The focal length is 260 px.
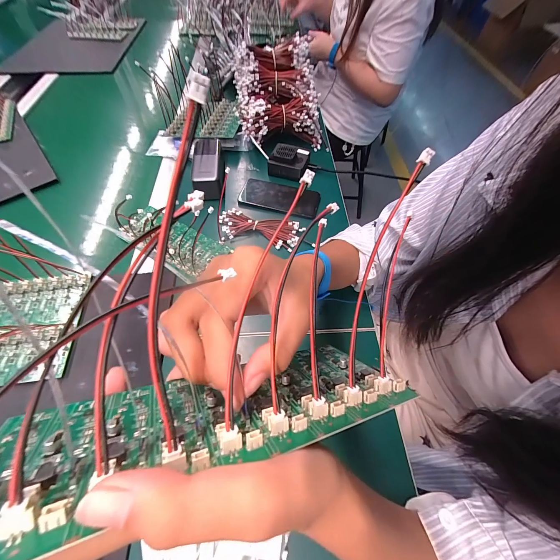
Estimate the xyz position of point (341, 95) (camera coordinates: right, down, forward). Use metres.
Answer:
(0.213, -0.638, 0.881)

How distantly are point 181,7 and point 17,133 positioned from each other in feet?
2.51

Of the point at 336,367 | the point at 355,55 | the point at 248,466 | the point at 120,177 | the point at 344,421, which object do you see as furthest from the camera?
the point at 355,55

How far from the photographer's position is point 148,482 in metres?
0.08

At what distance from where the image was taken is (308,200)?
19.59 inches

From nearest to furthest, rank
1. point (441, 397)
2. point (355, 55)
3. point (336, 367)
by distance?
1. point (336, 367)
2. point (441, 397)
3. point (355, 55)

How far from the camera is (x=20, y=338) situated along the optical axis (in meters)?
0.35

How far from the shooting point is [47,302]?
38.6cm

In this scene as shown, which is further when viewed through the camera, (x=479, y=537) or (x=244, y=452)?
(x=479, y=537)

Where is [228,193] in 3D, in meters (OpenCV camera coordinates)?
(-0.105, -0.177, 0.521)

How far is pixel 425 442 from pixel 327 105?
1.03m

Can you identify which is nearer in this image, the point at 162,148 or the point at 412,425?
the point at 412,425

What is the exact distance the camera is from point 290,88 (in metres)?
0.57

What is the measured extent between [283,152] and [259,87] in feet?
0.59

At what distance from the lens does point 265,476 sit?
0.303ft

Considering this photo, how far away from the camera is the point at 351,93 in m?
0.86

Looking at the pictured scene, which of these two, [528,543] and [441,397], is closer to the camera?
[528,543]

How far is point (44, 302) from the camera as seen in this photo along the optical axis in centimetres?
38.5

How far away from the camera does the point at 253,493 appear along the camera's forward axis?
0.09 m

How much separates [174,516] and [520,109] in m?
0.35

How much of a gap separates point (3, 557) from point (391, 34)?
1.06 meters

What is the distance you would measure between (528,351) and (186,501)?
28.9 centimetres

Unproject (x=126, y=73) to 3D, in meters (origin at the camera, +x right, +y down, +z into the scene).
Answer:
(-0.707, -0.953, 1.175)
